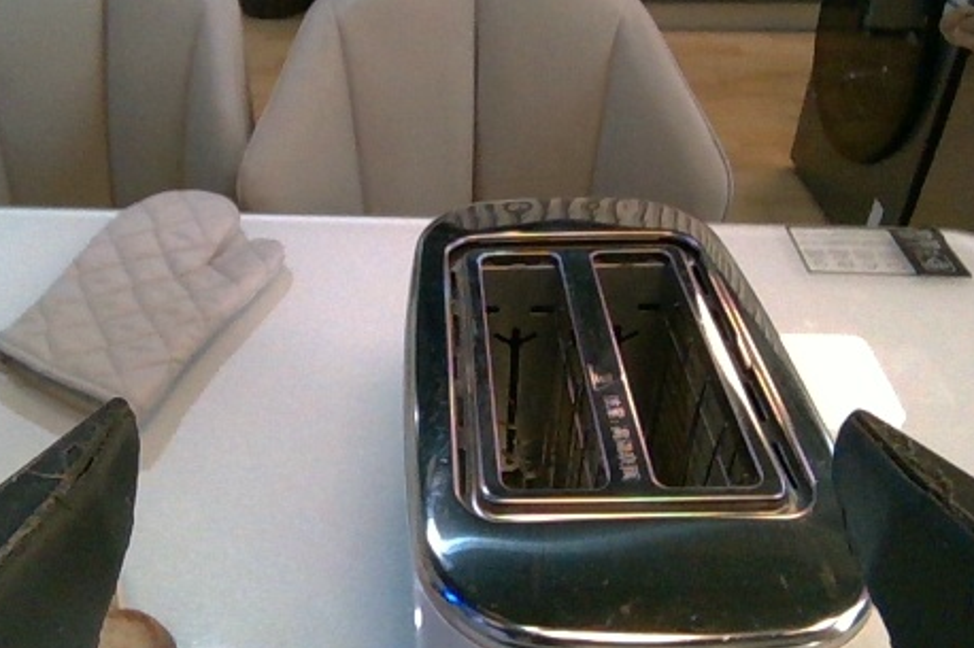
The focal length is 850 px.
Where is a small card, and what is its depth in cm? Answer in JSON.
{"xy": [832, 247], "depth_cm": 74.7}
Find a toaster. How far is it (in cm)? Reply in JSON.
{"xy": [639, 576], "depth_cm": 25.6}
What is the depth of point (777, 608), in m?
0.247
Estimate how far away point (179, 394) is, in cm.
60.1
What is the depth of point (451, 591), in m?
0.259
